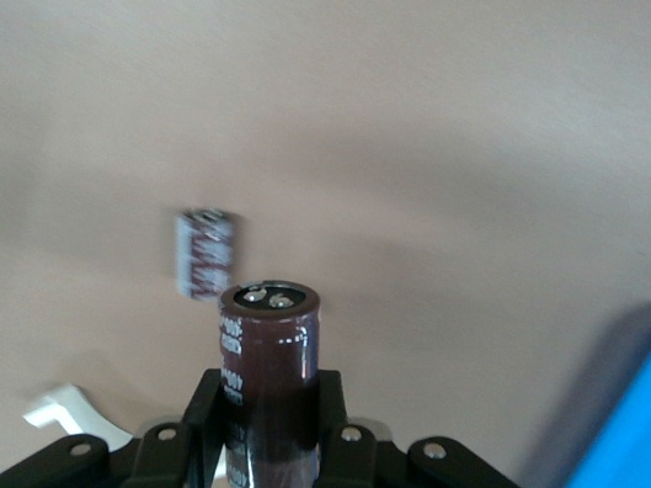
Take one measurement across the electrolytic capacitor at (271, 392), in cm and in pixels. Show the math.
Physical size: about 2.8 cm
Edge pixels: (223, 392), (318, 392)
Size in the image = 318 - 223 = 95 px
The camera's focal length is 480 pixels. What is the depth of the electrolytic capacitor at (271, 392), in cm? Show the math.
Distance from the camera = focal length * physical size / size in the image = 480 * 2.8 / 95 = 14.1 cm
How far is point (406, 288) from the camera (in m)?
0.30
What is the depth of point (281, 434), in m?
0.14
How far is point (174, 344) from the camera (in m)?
0.31
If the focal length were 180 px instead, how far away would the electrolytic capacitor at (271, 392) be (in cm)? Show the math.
Distance from the camera = focal length * physical size / size in the image = 180 * 2.8 / 95 = 5.3 cm
